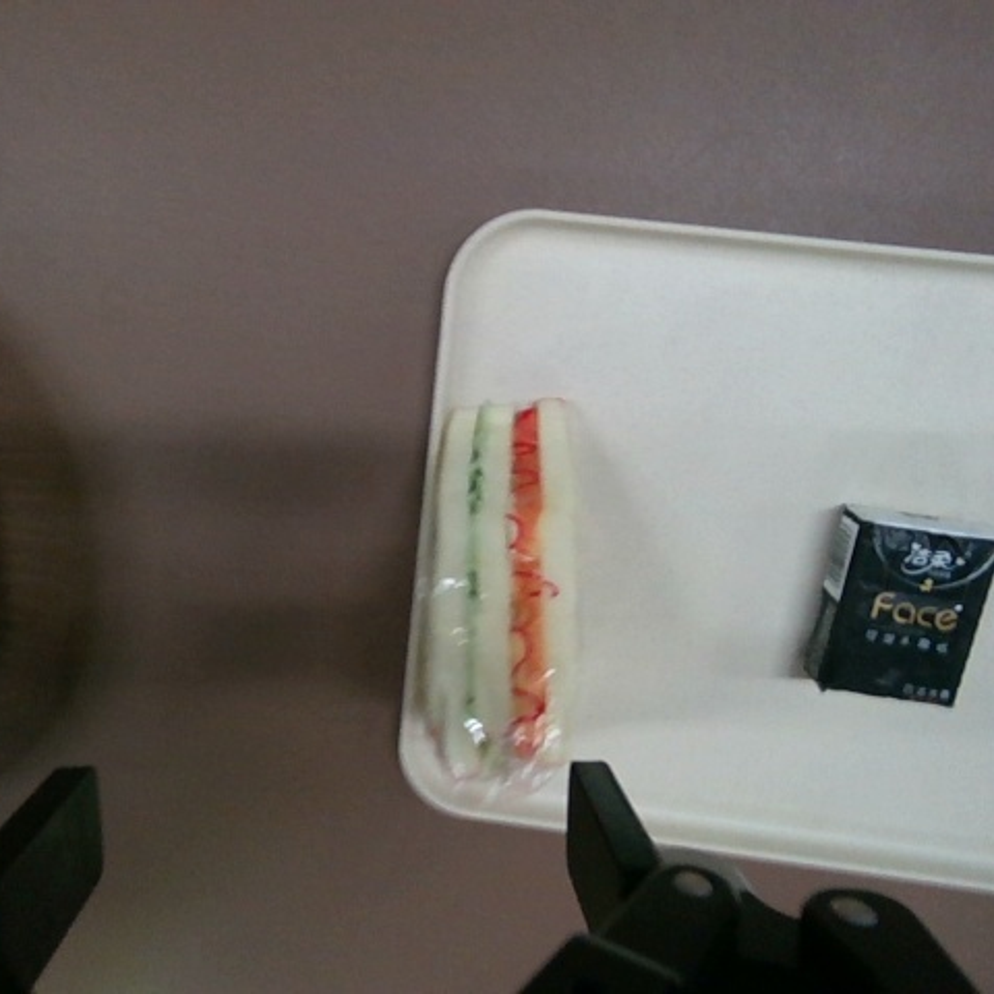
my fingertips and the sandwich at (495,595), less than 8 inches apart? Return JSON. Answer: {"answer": true}
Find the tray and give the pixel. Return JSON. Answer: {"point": [744, 332]}
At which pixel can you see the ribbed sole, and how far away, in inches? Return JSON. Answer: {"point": null, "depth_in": null}
